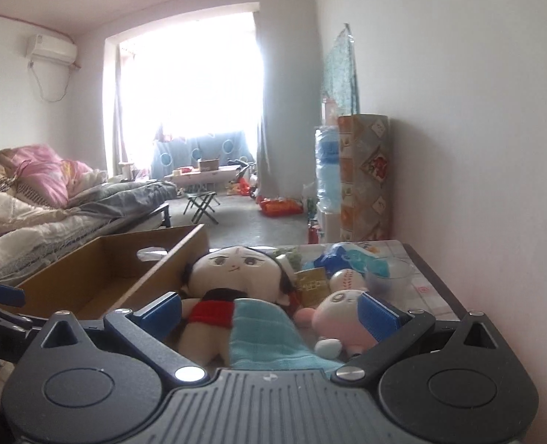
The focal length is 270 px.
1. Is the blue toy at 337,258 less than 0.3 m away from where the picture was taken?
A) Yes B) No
B
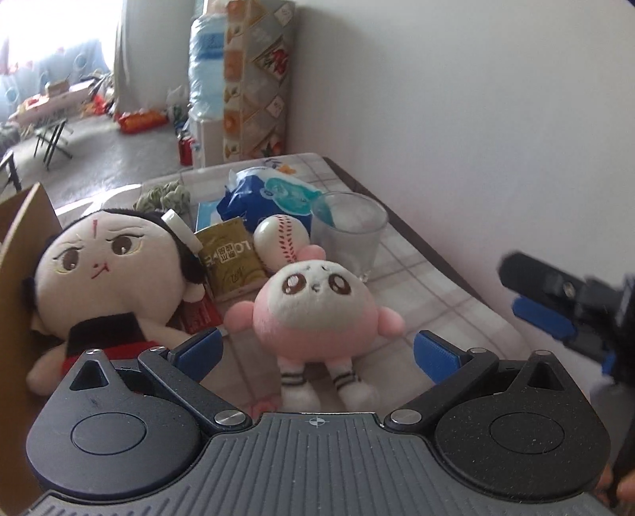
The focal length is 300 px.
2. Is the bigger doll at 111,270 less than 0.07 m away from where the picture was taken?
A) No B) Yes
A
